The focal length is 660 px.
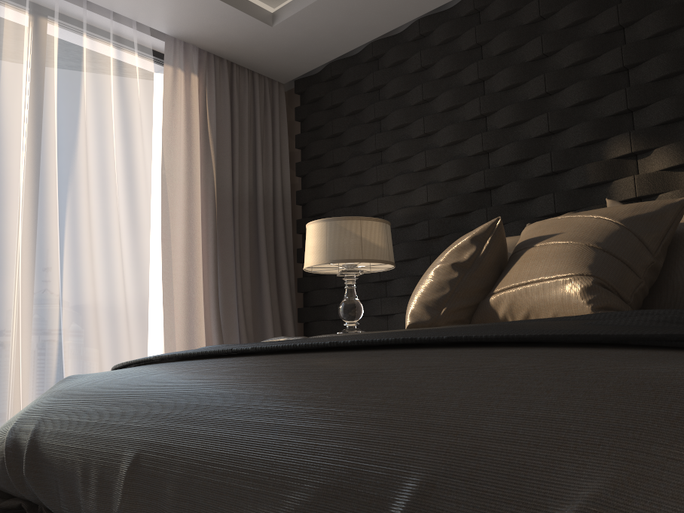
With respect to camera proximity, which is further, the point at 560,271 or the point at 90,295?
the point at 90,295

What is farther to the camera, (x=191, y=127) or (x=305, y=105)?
(x=305, y=105)

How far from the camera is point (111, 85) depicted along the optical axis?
12.3ft

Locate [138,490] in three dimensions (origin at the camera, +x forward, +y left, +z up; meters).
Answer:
(1.13, 0.33, -0.38)

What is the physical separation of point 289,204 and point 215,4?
4.66 ft

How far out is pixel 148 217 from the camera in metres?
3.86

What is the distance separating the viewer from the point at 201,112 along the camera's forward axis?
4189 millimetres

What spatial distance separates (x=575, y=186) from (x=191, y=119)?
2335 mm

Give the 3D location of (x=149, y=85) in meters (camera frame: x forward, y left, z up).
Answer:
(3.98, 1.11, 0.99)

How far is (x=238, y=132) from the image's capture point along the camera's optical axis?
172 inches

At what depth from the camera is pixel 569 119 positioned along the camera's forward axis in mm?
3016

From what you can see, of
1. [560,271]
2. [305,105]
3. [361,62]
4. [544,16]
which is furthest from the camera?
[305,105]

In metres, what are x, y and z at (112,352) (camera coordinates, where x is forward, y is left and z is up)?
(3.63, 1.18, -0.50)

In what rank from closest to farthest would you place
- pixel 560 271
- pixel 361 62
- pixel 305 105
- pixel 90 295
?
pixel 560 271 → pixel 90 295 → pixel 361 62 → pixel 305 105

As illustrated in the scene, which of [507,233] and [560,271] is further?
[507,233]

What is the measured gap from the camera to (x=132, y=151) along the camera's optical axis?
382 cm

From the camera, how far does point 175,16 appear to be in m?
3.83

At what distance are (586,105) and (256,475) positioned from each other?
2.61 m

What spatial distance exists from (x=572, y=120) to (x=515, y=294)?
4.70 feet

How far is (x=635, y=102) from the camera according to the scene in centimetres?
275

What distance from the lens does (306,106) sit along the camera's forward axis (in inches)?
181

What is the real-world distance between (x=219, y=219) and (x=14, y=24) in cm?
146

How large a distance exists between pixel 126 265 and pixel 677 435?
139 inches
